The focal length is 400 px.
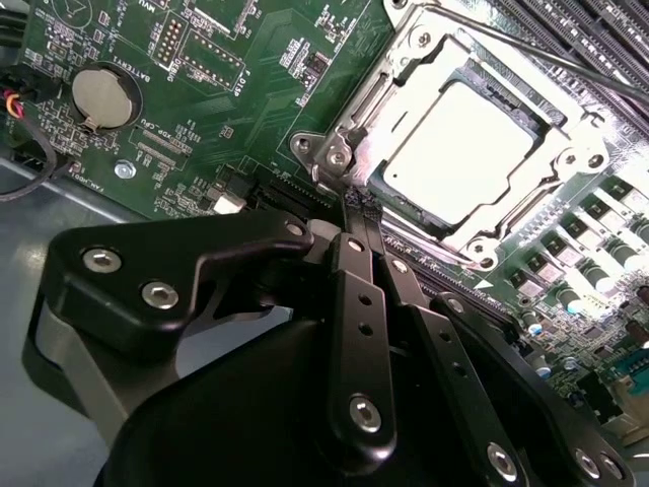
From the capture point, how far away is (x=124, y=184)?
0.519ft

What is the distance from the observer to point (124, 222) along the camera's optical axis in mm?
161

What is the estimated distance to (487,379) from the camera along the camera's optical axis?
0.323 feet

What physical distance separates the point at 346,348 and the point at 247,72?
0.336 feet

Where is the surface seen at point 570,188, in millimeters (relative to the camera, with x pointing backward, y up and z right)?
(-155, 21, 97)

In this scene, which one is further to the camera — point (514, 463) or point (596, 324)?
point (596, 324)

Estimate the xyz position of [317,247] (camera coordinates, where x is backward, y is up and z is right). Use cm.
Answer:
(-11.9, -0.2, -0.2)

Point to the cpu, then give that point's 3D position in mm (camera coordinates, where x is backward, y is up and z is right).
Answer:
(466, 147), at (-140, 33, 50)

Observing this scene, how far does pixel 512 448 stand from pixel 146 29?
0.150 metres

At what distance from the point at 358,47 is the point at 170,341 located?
0.108 metres

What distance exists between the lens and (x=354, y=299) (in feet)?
0.298

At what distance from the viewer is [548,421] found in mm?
82

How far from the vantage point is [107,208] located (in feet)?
0.525

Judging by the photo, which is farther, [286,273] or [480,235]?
[480,235]

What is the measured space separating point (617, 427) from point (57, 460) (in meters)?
0.305

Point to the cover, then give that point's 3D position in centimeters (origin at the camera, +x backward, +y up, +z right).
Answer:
(406,72), at (-12.9, 5.5, 2.7)

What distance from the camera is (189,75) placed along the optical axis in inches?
5.36

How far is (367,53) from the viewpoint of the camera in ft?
0.430

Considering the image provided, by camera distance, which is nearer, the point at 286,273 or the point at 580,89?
the point at 286,273
